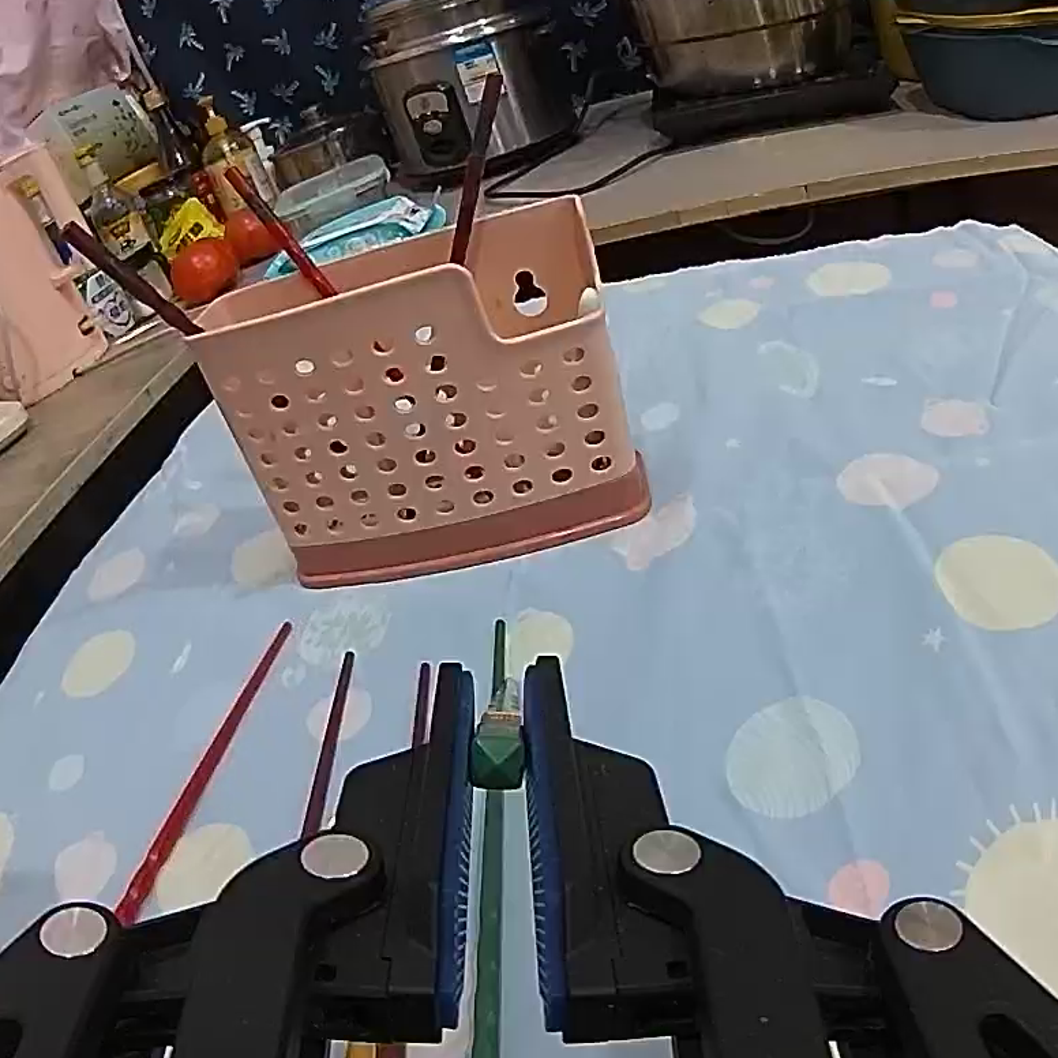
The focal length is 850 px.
**How much distance separates the camera from the dark blue patterned cloth at (250,17)?
Options: 121.3 cm | 215.0 cm | 68.5 cm | 38.6 cm**
121.3 cm

**Width of the basket at (431,417) please.
Options: 8.6 cm | 37.5 cm | 4.1 cm | 18.0 cm**
18.0 cm

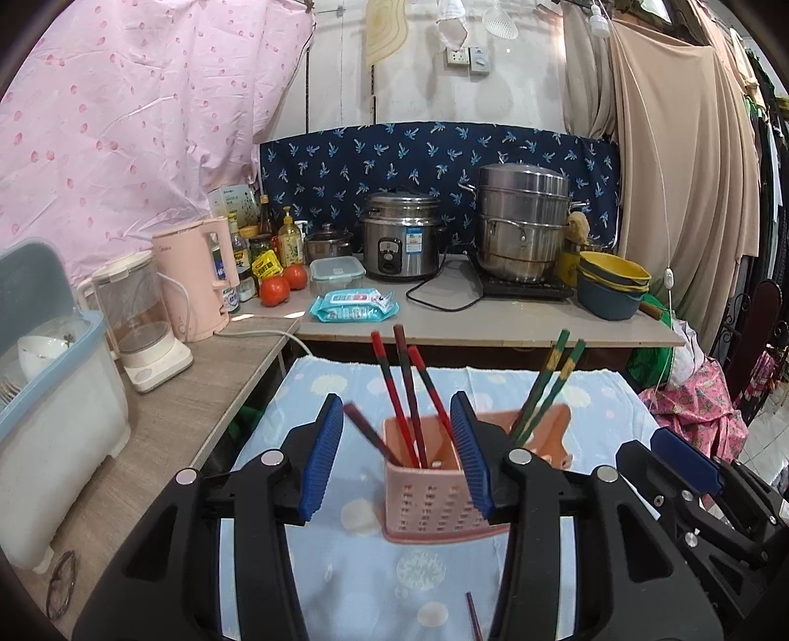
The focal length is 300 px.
**How much distance separates the camera from the dark red chopstick at (379,348)?
Options: 13.8 cm | 24.1 cm**
24.1 cm

